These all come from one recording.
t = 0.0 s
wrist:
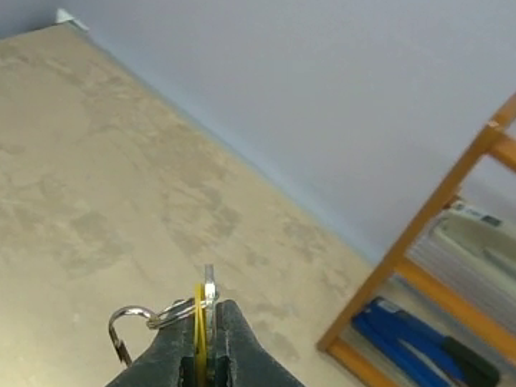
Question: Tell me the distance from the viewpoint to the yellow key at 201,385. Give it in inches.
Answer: 3.9 inches.

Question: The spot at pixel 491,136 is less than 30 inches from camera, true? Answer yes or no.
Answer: Yes.

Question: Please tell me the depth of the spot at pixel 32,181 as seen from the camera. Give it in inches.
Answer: 24.7 inches.

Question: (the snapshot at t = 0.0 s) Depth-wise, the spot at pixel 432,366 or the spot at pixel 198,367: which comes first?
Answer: The spot at pixel 198,367.

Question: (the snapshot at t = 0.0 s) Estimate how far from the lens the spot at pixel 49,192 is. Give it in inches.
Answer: 24.5 inches.

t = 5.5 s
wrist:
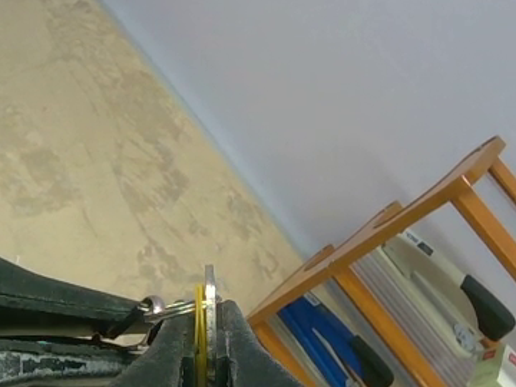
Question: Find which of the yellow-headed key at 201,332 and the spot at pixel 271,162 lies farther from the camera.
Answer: The spot at pixel 271,162.

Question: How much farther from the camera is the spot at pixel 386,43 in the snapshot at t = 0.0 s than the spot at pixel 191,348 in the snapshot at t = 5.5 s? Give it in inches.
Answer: 21.0 inches.

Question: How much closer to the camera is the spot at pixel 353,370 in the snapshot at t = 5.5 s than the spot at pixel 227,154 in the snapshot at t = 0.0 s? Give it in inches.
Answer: 5.8 inches.

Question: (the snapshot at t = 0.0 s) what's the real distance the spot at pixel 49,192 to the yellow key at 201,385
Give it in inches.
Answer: 22.6 inches.

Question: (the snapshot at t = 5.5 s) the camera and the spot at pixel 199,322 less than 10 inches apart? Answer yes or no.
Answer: Yes.

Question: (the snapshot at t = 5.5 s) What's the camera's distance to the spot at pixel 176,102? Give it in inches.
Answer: 30.3 inches.

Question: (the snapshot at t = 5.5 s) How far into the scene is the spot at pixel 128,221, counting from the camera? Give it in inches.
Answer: 24.0 inches.

